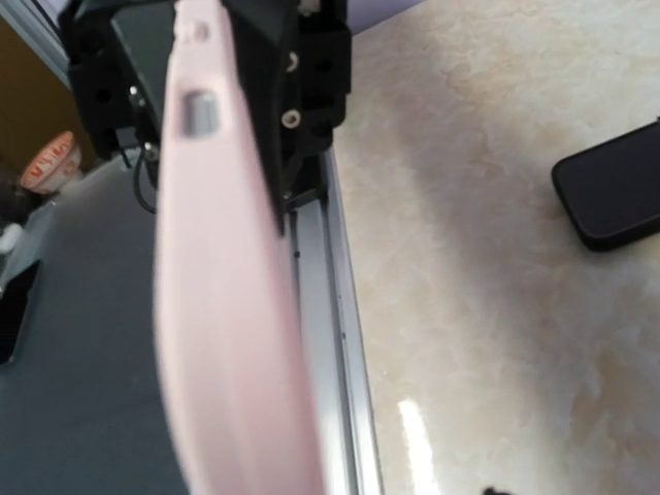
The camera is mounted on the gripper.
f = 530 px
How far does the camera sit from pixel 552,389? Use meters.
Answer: around 0.25 metres
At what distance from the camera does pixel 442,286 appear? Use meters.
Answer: around 0.32 metres
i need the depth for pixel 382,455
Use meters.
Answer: around 0.27 metres
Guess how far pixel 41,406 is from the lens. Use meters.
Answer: around 0.45 metres
